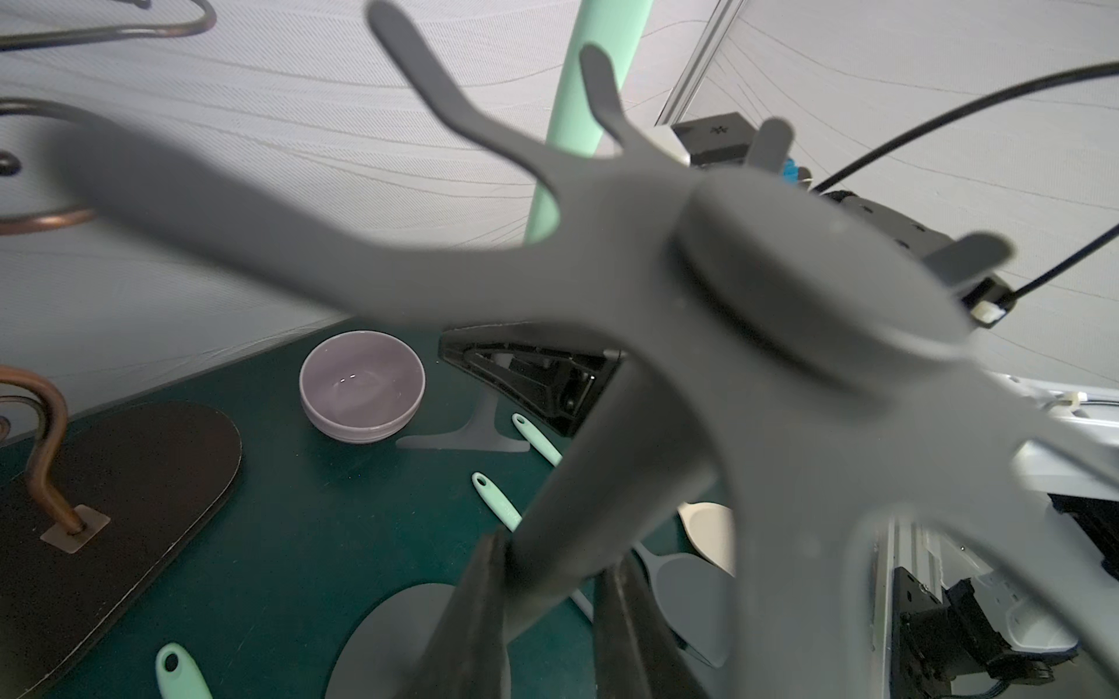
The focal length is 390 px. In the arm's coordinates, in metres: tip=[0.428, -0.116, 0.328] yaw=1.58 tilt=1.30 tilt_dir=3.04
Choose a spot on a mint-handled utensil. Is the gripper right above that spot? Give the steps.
Mint-handled utensil: pixel (491, 493)
Spot straight below the gripper: below the image
Gap right in the image ≈ 0.049 m
Gap up in the image ≈ 0.163 m
Image right, in the arm's axes = (cos(yaw), sin(yaw)) = (cos(1.58), sin(1.58)) = (-0.009, 1.000)
Image up, in the arm's axes = (-sin(yaw), cos(yaw)) = (-1.000, -0.009)
Move = gap right · image right + gap up · image up = 0.049 · (-0.009, 1.000) + 0.163 · (-1.000, -0.009) = (-0.163, 0.048) m
Target = tip + move = (0.428, -0.116) + (-0.163, 0.048) = (0.265, -0.068) m
Distance to move = √((-0.163)² + 0.048²) = 0.170 m
Lined up (within 0.02 m)? 0.170 ≥ 0.02, so no
